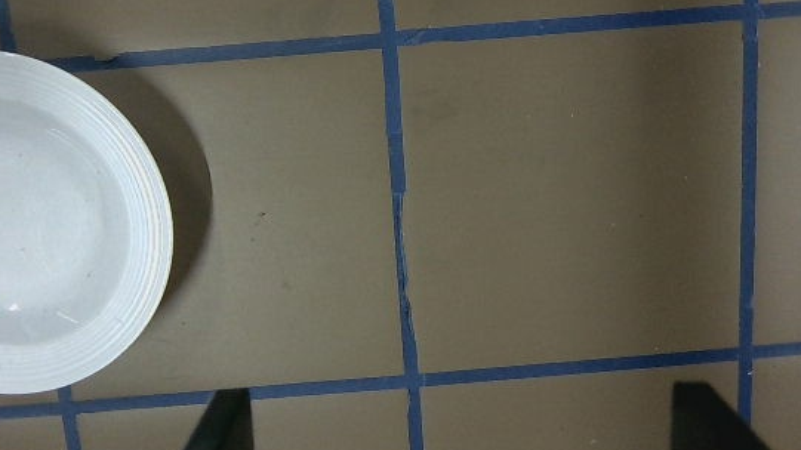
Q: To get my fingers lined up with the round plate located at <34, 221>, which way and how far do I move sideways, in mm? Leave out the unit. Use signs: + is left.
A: 262
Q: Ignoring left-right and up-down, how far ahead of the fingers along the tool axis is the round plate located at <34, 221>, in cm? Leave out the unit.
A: 29.9
